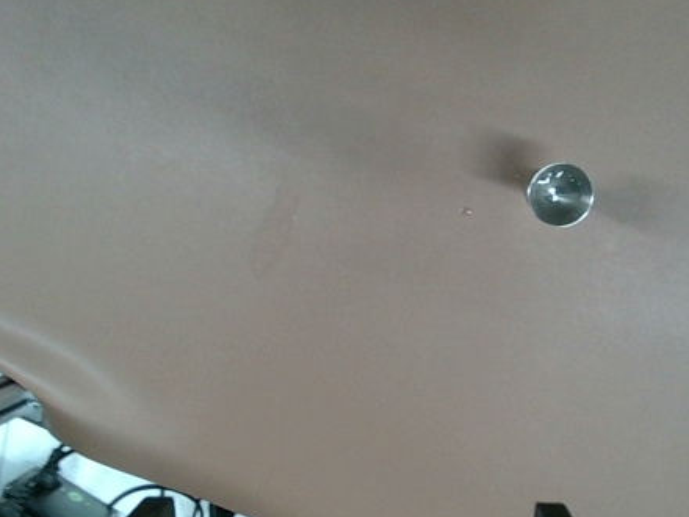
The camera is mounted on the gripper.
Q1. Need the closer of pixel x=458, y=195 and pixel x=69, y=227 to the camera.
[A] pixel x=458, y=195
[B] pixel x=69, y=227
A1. [A]

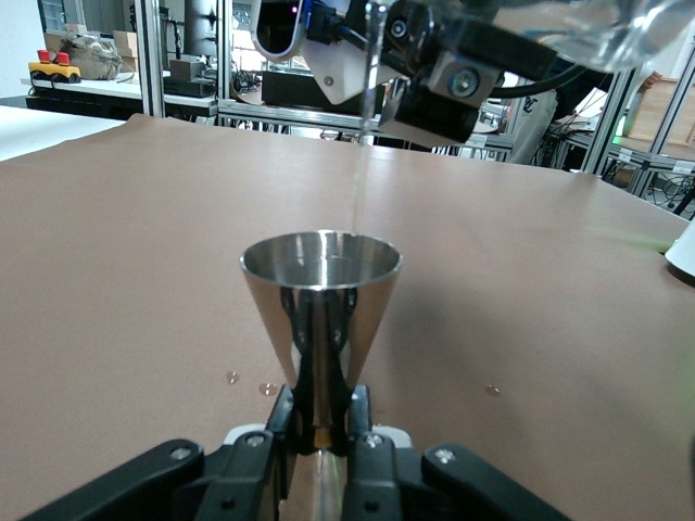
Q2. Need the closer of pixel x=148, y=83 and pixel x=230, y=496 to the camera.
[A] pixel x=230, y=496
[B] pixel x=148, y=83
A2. [A]

